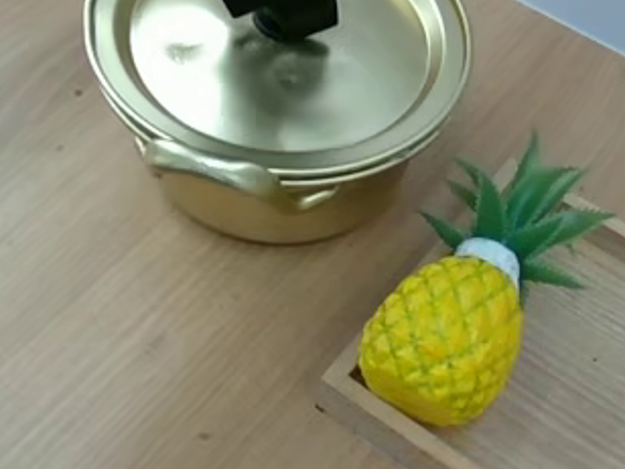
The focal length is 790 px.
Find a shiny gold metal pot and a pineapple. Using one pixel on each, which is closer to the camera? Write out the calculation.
Shiny gold metal pot: at (279, 143), depth ≈ 32.1 cm
Pineapple: at (441, 342), depth ≈ 28.7 cm
Compare the depths: 28.7 < 32.1
Closer: pineapple
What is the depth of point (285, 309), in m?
0.365
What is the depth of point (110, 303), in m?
0.356
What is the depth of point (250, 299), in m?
0.365
